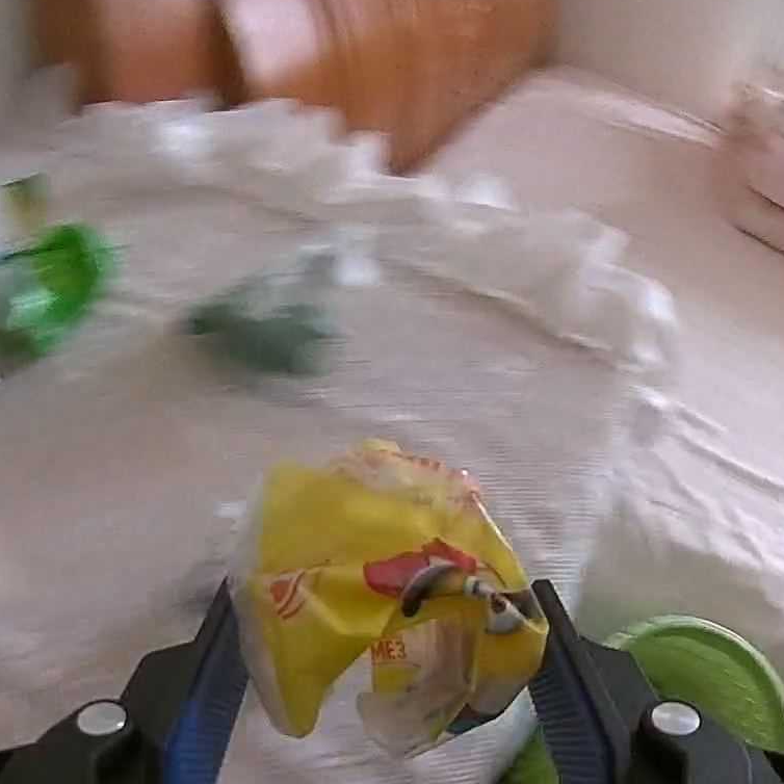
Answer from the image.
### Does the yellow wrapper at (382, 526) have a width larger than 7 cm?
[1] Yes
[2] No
[2]

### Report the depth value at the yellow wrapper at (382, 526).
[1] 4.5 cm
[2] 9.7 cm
[2]

